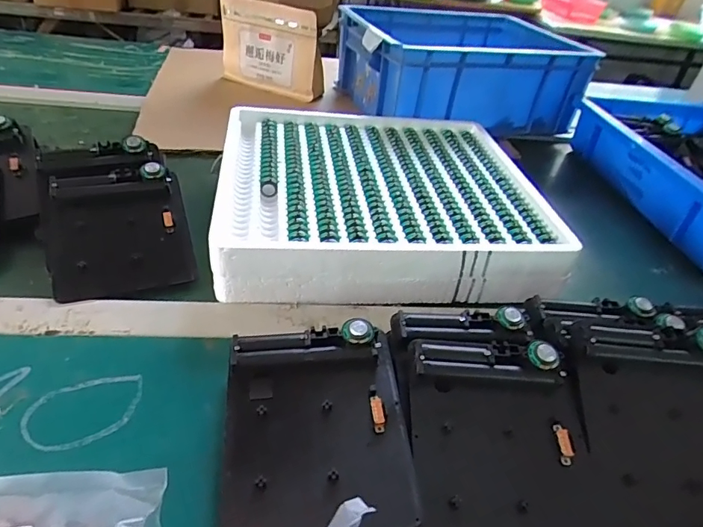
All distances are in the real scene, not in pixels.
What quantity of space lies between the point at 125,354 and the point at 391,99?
0.484 meters

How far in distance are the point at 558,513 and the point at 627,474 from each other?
0.189ft

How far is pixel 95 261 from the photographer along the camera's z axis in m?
0.396

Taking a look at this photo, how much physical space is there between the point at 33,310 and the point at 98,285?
4.8 cm

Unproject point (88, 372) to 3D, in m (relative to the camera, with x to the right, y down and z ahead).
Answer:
(-0.180, 0.075, 0.321)

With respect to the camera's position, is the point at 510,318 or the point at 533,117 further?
the point at 533,117

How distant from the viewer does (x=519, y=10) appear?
1904 mm

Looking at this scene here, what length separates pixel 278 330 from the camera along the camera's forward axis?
1.223ft

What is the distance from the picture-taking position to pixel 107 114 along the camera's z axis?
654 millimetres

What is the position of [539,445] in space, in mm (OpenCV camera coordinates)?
(118, 114, 294)

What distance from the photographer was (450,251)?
39.2 cm

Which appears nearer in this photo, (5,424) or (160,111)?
(5,424)

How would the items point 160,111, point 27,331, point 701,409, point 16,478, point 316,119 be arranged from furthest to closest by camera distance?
point 160,111 > point 316,119 > point 27,331 > point 701,409 > point 16,478

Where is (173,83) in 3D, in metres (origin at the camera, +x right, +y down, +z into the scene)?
(-0.288, -0.292, 0.761)

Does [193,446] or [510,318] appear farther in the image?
[510,318]

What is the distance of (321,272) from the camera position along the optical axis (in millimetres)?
386

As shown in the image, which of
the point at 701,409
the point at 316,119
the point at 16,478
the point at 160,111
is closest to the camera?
the point at 16,478

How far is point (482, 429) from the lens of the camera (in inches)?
11.64

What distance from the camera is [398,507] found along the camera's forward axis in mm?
262

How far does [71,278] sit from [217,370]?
15.7 centimetres

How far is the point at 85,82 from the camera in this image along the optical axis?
0.761m

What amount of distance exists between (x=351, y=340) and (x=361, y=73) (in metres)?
0.551

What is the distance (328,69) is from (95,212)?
55.2cm
